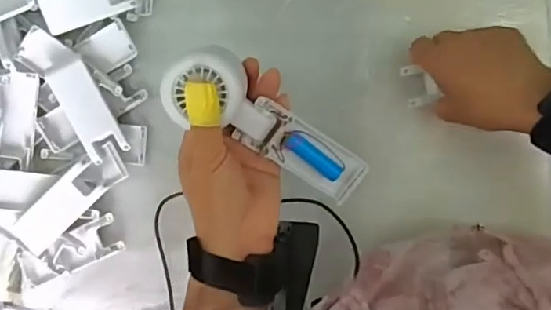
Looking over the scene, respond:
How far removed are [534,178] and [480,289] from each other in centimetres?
24.5

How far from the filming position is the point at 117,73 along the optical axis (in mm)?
525

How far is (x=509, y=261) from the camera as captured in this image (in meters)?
0.326

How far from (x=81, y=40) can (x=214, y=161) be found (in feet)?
0.805

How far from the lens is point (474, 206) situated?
0.539m

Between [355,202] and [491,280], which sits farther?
[355,202]

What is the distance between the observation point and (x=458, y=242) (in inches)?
17.37

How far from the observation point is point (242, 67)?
0.412 metres

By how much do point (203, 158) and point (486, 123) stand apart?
213 millimetres

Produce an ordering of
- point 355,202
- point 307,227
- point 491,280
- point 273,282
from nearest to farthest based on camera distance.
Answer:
point 491,280 < point 273,282 < point 307,227 < point 355,202

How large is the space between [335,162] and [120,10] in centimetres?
24.0

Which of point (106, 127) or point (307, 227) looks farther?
point (106, 127)

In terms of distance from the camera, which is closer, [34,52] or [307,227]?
[307,227]

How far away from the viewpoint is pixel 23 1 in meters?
0.499

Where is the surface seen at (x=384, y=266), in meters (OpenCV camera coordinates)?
(0.086, 0.088, 0.446)

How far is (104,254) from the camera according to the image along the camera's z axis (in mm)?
535

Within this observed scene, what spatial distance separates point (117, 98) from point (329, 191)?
232 millimetres

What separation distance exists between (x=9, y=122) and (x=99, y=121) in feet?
0.302

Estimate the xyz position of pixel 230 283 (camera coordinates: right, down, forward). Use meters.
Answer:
(-0.030, 0.086, 0.371)

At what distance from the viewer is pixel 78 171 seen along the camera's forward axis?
0.511m

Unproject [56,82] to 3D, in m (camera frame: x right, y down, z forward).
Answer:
(-0.207, -0.069, 0.505)

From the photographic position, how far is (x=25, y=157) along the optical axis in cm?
52.3

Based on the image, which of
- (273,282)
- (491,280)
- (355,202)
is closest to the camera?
(491,280)
